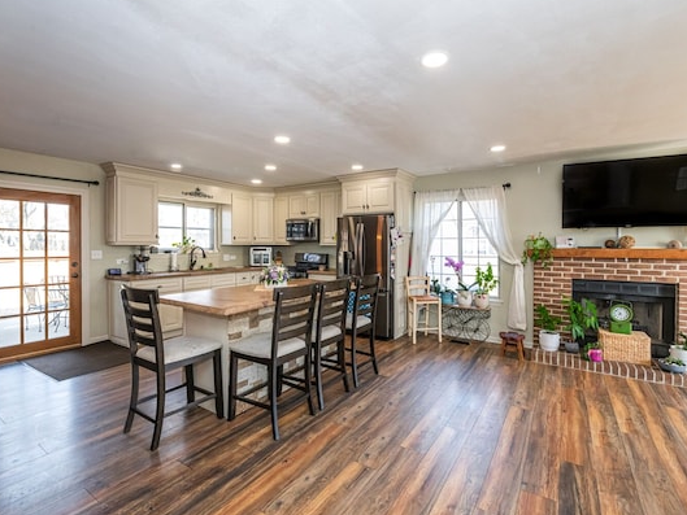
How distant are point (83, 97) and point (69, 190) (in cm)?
255

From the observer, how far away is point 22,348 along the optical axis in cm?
434

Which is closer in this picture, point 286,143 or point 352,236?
point 286,143

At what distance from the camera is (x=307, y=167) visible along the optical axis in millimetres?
4700

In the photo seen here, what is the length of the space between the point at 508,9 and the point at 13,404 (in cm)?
440

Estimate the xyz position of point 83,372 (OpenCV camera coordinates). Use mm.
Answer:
(-2628, 1178, 3713)

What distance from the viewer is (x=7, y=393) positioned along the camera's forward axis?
3.23 meters

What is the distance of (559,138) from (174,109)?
3424 mm

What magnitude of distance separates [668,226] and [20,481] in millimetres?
5747

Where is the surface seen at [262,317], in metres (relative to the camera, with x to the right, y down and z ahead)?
(-0.68, 0.52, 3.04)

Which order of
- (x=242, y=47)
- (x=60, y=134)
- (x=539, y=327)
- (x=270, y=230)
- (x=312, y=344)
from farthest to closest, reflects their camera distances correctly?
(x=270, y=230), (x=539, y=327), (x=60, y=134), (x=312, y=344), (x=242, y=47)

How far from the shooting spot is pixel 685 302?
11.2ft

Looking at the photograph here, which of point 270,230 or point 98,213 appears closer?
point 98,213

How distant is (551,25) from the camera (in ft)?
5.16

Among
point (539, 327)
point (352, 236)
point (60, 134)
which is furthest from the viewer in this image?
point (352, 236)

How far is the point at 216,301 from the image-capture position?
2.70 m

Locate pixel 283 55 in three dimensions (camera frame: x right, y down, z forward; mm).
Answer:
(-321, -1114, 1924)

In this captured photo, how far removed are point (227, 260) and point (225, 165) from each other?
2.15m

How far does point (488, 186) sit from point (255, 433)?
4030mm

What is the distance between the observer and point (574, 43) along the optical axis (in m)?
1.70

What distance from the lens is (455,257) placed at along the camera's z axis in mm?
4967

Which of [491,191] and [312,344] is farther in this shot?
[491,191]

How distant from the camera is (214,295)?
303 cm
